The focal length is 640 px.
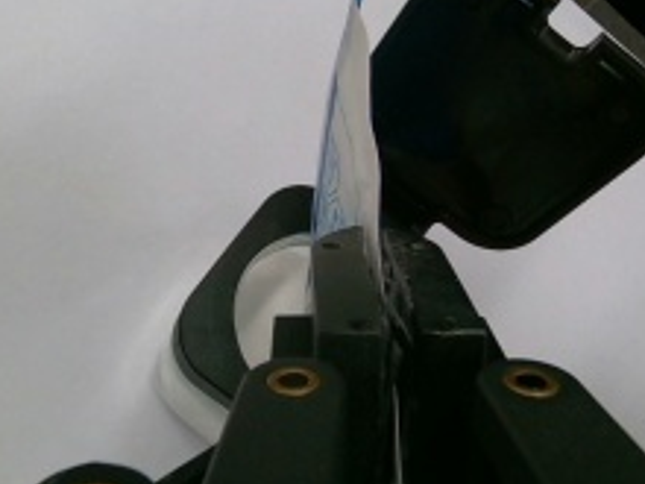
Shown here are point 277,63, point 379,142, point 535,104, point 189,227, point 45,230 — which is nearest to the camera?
point 535,104

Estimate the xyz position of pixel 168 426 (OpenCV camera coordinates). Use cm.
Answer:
(-6.0, 7.2, 24.2)

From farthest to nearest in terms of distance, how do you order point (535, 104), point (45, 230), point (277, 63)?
point (277, 63) → point (45, 230) → point (535, 104)

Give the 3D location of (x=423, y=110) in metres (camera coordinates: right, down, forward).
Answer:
(0.029, -0.038, 0.188)

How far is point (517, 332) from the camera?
31.2 cm

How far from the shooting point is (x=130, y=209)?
27.0cm

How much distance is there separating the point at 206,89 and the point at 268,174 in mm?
51

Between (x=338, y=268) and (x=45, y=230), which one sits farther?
(x=45, y=230)

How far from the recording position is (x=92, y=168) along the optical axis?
10.67 inches

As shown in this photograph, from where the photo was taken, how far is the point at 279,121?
311 mm

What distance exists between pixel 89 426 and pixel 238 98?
164mm

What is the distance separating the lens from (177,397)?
0.237 metres

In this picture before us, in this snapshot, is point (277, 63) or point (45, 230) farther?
point (277, 63)

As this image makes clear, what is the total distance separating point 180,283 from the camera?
0.868ft

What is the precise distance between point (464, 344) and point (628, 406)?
28.2 cm

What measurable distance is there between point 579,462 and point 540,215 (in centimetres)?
13.9

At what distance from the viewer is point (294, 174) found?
30.3 centimetres

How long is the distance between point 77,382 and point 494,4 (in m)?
0.191

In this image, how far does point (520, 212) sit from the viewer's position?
0.634 ft

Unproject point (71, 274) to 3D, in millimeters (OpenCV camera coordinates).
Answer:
(-100, 13, 251)

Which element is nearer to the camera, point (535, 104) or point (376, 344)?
point (376, 344)

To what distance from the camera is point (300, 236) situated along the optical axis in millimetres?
201

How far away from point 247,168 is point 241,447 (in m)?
0.240
